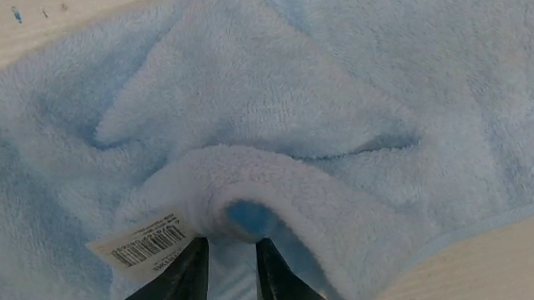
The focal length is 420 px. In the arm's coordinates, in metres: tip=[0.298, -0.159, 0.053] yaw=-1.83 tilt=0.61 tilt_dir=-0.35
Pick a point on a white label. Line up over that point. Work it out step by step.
White label: pixel (141, 251)
Going straight down, the gripper lands at: (232, 234)
Gap right in the image ~ -0.036 m
Gap up in the image ~ -0.009 m
Image right, in the arm's axes = (cos(yaw), sin(yaw)) = (cos(-1.83), sin(-1.83)) = (-0.256, -0.967)
Image up, in the arm's axes = (-sin(yaw), cos(yaw)) = (0.967, -0.256)
Move = gap right * image right + gap up * image up = -0.036 * (-0.256, -0.967) + (-0.009) * (0.967, -0.256) = (0.001, 0.037) m
Goal = tip + move = (0.298, -0.159) + (0.001, 0.037) = (0.299, -0.122) m
Distance to move = sqrt(0.001**2 + 0.037**2) = 0.037 m
Lined up before moving (within 0.02 m)? 0.037 >= 0.02, so no
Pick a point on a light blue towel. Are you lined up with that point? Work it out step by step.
Light blue towel: pixel (367, 97)
Going straight down, the gripper lands at: (232, 234)
Gap right in the image ~ 0.053 m
Gap up in the image ~ 0.051 m
Image right, in the arm's axes = (cos(yaw), sin(yaw)) = (cos(-1.83), sin(-1.83)) = (-0.256, -0.967)
Image up, in the arm's axes = (-sin(yaw), cos(yaw)) = (0.967, -0.256)
Move = gap right * image right + gap up * image up = 0.053 * (-0.256, -0.967) + 0.051 * (0.967, -0.256) = (0.036, -0.064) m
Goal = tip + move = (0.298, -0.159) + (0.036, -0.064) = (0.334, -0.223) m
Distance to move = sqrt(0.036**2 + (-0.064)**2) = 0.073 m
Lined up (within 0.02 m)? 0.073 >= 0.02, so no
